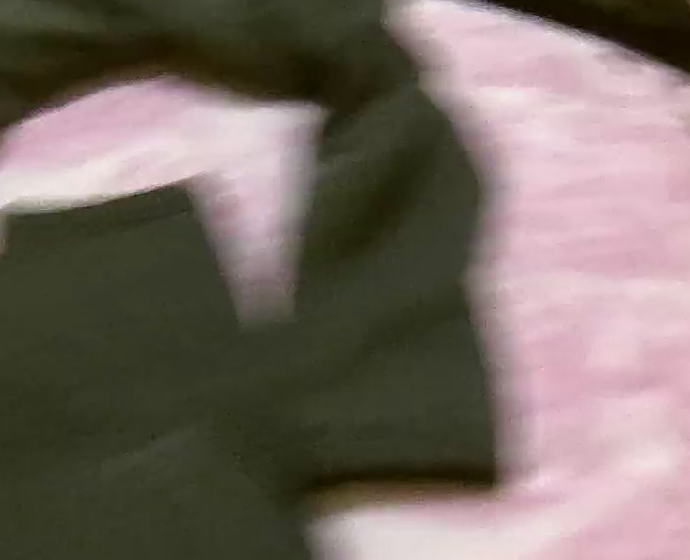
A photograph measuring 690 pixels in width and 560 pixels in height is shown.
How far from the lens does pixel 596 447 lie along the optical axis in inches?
11.89

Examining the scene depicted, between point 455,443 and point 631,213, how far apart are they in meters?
0.20

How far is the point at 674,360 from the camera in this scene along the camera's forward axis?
1.129 ft

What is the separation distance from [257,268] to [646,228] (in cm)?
22.6

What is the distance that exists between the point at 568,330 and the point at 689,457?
8.3cm

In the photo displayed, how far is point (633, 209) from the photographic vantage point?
1.329ft

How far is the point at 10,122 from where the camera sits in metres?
0.33

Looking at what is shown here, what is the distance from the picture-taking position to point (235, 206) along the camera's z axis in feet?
1.09

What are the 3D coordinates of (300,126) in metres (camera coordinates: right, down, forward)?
(-0.022, -0.080, 0.375)

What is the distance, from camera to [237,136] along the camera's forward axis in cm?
36.0

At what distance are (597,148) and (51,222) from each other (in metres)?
0.31

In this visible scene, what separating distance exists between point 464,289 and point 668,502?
5.23 inches

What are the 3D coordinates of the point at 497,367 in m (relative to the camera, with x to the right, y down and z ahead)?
(0.066, 0.037, 0.312)

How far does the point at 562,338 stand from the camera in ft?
1.09

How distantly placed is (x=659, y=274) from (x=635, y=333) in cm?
5.0

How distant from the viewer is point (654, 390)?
1.078 feet

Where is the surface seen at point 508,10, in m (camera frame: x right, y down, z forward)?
(0.117, -0.202, 0.507)

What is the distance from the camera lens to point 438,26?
1.550 ft
